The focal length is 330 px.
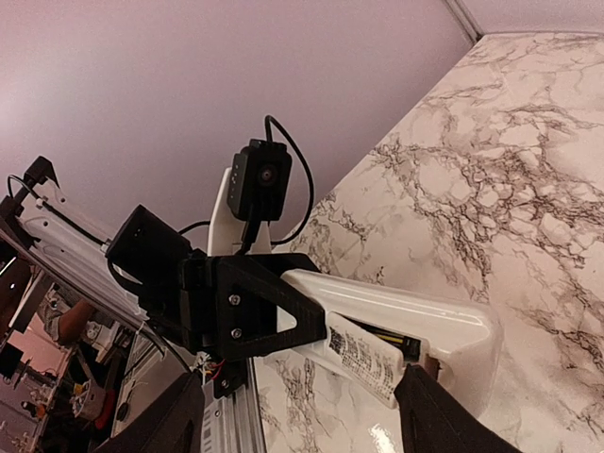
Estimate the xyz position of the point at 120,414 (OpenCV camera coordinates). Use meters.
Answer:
(-0.451, 0.493, 0.659)

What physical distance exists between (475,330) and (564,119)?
0.336m

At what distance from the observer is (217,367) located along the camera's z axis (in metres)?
0.437

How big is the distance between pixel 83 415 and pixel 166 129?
2222 millimetres

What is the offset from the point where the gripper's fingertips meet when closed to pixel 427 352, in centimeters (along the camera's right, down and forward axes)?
(4.7, -0.3, 1.4)

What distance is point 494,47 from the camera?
1.497 ft

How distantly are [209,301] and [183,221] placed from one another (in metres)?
0.460

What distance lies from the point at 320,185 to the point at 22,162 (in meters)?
0.638

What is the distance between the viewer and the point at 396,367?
11.5cm

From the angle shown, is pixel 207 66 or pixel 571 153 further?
pixel 207 66

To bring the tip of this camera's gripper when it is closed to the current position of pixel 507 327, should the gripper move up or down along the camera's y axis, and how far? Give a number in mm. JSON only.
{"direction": "down", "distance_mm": 31}

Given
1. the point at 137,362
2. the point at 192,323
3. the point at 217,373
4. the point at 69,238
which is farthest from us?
the point at 137,362

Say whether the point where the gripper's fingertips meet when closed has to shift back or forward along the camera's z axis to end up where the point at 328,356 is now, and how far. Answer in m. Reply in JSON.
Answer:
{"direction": "forward", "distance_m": 0.056}

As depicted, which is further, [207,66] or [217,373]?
[207,66]

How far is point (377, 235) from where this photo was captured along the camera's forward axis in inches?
16.20

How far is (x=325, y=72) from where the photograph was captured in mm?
566

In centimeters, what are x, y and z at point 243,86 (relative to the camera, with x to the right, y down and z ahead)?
(-9.2, -25.0, 55.1)

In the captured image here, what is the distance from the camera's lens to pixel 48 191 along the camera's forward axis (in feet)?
0.959

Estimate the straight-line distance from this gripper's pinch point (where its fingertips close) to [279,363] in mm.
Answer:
323

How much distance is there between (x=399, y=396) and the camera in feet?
0.306

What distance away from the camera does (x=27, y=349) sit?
110.79 inches

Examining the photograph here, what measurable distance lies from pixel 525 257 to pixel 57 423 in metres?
3.543

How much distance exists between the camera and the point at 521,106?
0.334m

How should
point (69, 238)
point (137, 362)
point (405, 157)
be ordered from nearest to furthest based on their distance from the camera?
point (69, 238)
point (405, 157)
point (137, 362)

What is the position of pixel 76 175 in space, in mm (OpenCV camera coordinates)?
(-435, -98, 545)

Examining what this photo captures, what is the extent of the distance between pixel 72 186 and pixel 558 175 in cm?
77.1

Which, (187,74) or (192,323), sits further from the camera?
(187,74)
